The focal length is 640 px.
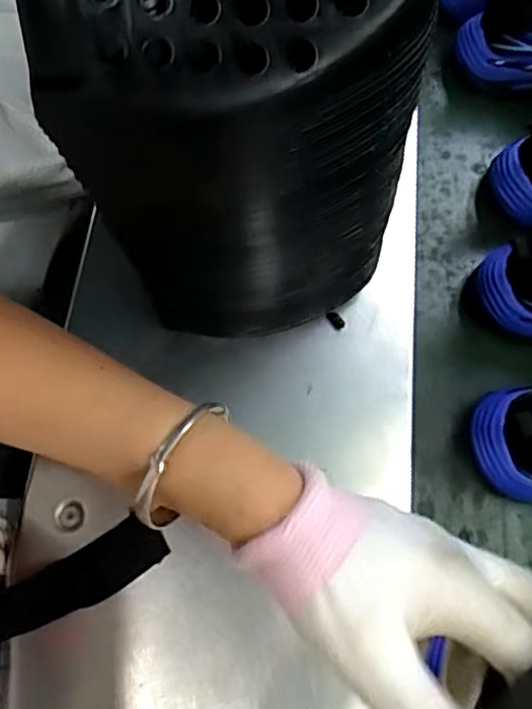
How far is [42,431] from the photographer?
308 millimetres

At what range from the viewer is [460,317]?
1.583ft

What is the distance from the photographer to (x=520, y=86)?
52.6 centimetres

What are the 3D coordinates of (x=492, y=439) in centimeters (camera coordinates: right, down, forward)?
(14.1, 5.1, 42.3)

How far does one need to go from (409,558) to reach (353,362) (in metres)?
0.195

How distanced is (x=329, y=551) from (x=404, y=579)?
0.096 feet

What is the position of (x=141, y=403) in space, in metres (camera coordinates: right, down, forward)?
(-0.056, 0.021, 0.287)

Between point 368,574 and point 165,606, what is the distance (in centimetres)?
18.3

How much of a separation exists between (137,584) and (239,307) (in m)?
0.176

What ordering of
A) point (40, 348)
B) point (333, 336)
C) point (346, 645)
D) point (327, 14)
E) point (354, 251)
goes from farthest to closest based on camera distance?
point (333, 336) → point (354, 251) → point (40, 348) → point (346, 645) → point (327, 14)

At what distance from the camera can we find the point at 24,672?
38.7 centimetres

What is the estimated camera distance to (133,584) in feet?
1.298

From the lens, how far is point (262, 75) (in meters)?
0.210

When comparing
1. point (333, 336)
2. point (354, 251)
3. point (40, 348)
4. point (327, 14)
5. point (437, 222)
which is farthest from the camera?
point (437, 222)

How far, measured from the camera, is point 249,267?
1.101 ft

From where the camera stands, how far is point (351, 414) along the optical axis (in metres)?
0.433

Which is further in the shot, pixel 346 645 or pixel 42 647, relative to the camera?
pixel 42 647

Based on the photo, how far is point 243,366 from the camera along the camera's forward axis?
43.4cm

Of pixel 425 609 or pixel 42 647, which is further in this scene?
pixel 42 647

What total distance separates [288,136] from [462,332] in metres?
0.288

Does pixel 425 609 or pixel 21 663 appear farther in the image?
pixel 21 663

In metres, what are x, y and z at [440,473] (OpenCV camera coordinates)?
(0.113, 0.076, 0.444)

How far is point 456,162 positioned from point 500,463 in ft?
0.781
